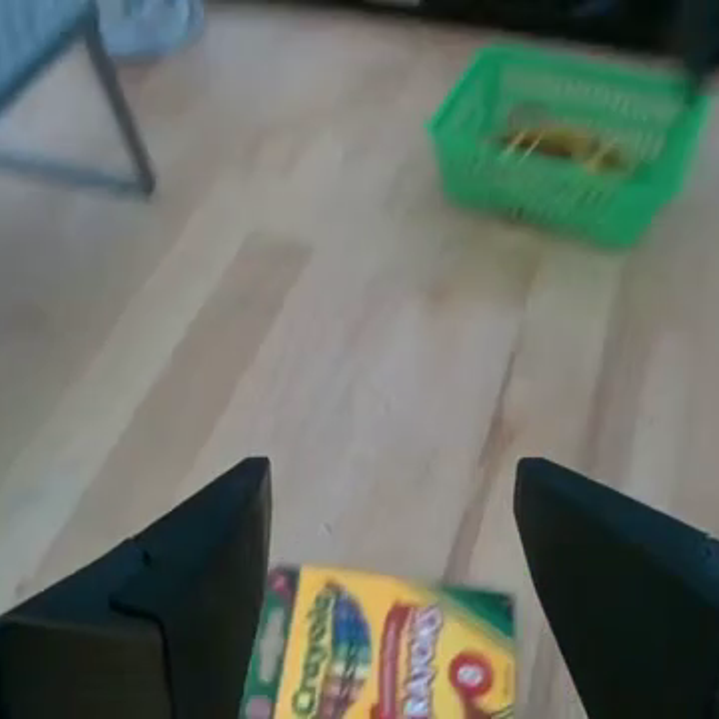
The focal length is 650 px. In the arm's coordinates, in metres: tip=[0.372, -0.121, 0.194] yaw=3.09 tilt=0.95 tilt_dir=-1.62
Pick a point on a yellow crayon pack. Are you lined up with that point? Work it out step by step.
Yellow crayon pack: at (382, 648)
Spot straight below the gripper: (364, 679)
Gap right in the image ≈ 0.008 m
Gap up in the image ≈ 0.012 m
Image right, in the arm's axes = (cos(yaw), sin(yaw)) = (cos(3.09), sin(3.09)) = (-0.999, 0.052)
Image up, in the arm's axes = (-sin(yaw), cos(yaw)) = (-0.052, -0.999)
Move = gap right × image right + gap up × image up = 0.008 × (-0.999, 0.052) + 0.012 × (-0.052, -0.999) = (-0.009, -0.012) m
Goal = tip + move = (0.372, -0.121) + (-0.009, -0.012) = (0.363, -0.133) m
Distance to move = √((-0.009)² + (-0.012)²) = 0.015 m
Lined up (within 0.02 m)? 0.015 < 0.02, so yes
